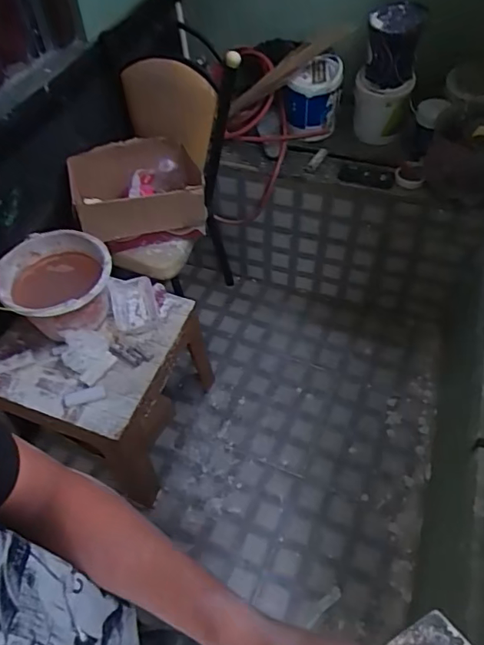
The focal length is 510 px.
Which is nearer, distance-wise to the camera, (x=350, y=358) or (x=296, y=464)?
(x=296, y=464)

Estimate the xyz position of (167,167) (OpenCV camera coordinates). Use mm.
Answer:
(-213, -445, 1472)

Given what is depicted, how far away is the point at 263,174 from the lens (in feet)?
5.31

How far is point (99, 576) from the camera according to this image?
421mm

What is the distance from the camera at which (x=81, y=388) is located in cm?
124.7

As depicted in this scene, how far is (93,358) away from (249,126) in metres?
0.90

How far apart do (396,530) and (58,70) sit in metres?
1.53

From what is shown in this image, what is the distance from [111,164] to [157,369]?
0.60 metres

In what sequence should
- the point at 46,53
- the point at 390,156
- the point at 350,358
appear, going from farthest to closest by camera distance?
the point at 350,358, the point at 390,156, the point at 46,53

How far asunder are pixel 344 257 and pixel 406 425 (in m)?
0.61

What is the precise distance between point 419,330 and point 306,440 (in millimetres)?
588

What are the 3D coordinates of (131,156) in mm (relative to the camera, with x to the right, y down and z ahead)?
(-309, -466, 1434)

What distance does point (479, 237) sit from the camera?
1.54m

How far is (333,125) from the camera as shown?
64.45 inches

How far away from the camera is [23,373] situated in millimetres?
1262

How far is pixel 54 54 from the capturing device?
4.121 feet

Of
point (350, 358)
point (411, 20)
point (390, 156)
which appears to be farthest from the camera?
point (350, 358)

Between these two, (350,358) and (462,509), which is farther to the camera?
(350,358)

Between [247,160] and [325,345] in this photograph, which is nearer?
[247,160]

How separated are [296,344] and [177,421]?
0.52 meters

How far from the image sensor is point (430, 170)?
1.56 metres

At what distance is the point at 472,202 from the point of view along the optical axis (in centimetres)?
145.3

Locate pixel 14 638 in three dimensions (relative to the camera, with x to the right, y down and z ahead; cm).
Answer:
(-14.7, 20.4, 33.1)
